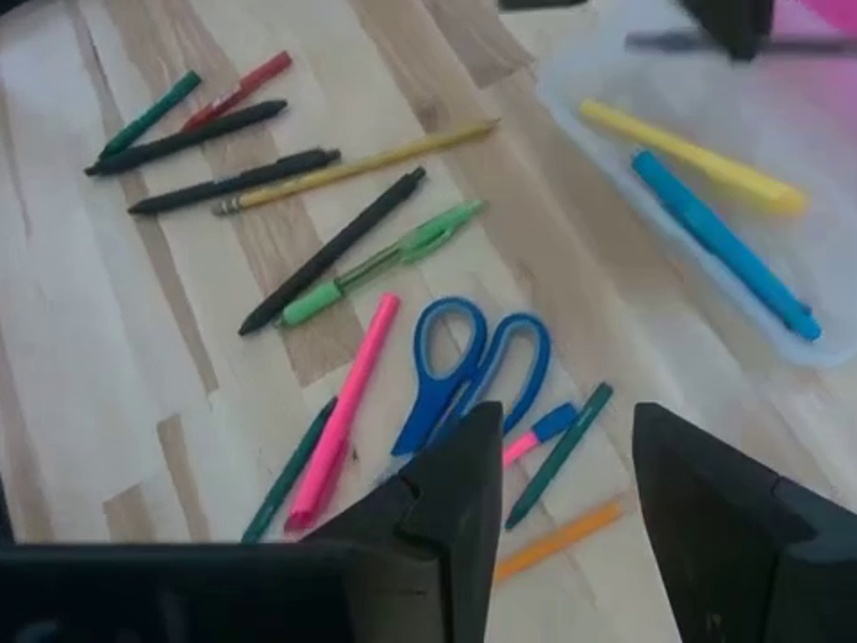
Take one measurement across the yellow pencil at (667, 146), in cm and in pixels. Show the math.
Physical size ≈ 13.7 cm
Endpoints: (581, 108), (804, 208)
Size in the image = √((804 − 581)² + (208 − 108)²) = 244 px
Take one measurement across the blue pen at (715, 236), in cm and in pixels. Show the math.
Physical size ≈ 13.2 cm
Endpoints: (636, 157), (816, 337)
Size in the image = √((816 − 636)² + (337 − 157)²) = 255 px
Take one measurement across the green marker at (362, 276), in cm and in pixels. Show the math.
Physical size ≈ 13.6 cm
Endpoints: (282, 324), (486, 203)
Size in the image = √((486 − 282)² + (324 − 203)²) = 237 px
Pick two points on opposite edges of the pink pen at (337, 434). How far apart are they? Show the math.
Physical size ≈ 13.2 cm
Endpoints: (300, 529), (393, 295)
Size in the image = √((393 − 300)² + (529 − 295)²) = 252 px
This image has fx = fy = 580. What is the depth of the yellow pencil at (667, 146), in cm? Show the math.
Distance from the camera = focal length × physical size / size in the image = 580 × 13.7 / 244 = 32.6 cm
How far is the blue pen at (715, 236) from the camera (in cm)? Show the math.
Distance from the camera = focal length × physical size / size in the image = 580 × 13.2 / 255 = 30.0 cm
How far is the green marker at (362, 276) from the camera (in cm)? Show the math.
Distance from the camera = focal length × physical size / size in the image = 580 × 13.6 / 237 = 33.3 cm
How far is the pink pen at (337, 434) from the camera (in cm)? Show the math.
Distance from the camera = focal length × physical size / size in the image = 580 × 13.2 / 252 = 30.4 cm
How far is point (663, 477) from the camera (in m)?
0.089
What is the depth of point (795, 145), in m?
0.317
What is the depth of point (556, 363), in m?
0.308
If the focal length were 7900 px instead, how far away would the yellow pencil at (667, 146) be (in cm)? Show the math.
Distance from the camera = focal length × physical size / size in the image = 7900 × 13.7 / 244 = 443.6 cm
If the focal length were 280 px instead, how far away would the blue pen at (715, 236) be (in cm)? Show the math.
Distance from the camera = focal length × physical size / size in the image = 280 × 13.2 / 255 = 14.5 cm
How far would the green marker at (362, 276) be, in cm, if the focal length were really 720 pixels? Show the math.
Distance from the camera = focal length × physical size / size in the image = 720 × 13.6 / 237 = 41.3 cm
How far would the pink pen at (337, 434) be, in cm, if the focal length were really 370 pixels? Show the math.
Distance from the camera = focal length × physical size / size in the image = 370 × 13.2 / 252 = 19.4 cm
